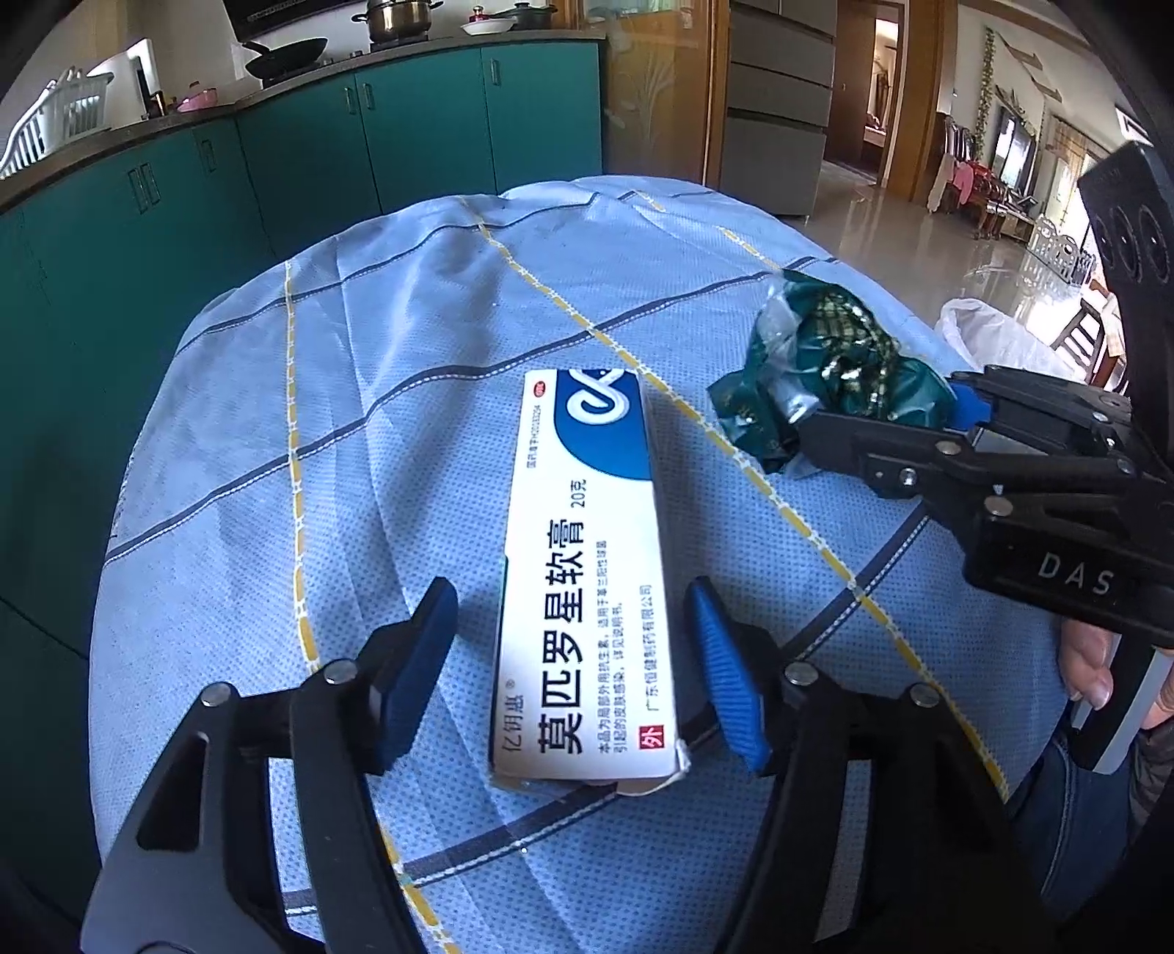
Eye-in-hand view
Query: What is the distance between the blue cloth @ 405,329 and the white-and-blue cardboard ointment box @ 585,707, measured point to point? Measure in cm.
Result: 19.5 centimeters
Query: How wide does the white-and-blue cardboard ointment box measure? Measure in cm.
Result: 3.8 centimeters
